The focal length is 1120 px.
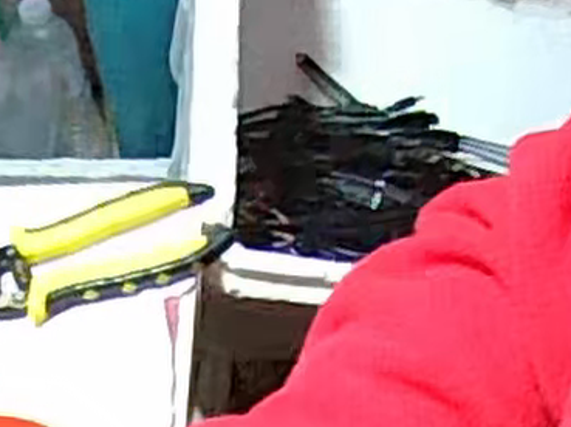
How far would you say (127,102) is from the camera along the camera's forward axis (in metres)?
0.982

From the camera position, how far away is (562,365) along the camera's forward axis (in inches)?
13.37

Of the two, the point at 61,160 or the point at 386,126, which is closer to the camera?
the point at 386,126

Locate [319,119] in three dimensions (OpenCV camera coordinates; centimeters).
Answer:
(2.5, -6.7, 81.3)

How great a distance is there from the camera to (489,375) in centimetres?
34.6

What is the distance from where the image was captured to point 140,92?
97.6cm

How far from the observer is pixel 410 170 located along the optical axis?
0.745 m

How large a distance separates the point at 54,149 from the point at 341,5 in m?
0.325

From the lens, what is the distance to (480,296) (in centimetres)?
36.5

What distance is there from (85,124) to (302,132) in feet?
1.210

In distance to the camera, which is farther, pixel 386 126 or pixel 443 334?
pixel 386 126

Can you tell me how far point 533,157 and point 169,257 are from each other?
8.65 inches

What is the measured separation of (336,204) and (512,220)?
0.356 meters

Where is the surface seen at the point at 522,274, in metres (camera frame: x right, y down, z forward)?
(0.078, 0.020, 0.363)

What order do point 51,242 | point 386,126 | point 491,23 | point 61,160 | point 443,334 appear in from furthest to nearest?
1. point 61,160
2. point 491,23
3. point 386,126
4. point 51,242
5. point 443,334

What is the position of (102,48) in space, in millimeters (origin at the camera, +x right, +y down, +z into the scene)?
(-151, -137, 953)

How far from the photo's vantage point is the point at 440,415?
336 millimetres

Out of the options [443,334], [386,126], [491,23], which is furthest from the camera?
[491,23]

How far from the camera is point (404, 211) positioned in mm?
718

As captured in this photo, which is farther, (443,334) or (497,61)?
(497,61)

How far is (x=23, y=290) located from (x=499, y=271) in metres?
0.264

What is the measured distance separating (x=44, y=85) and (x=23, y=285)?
61.6 cm

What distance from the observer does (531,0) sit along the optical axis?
2.961 ft
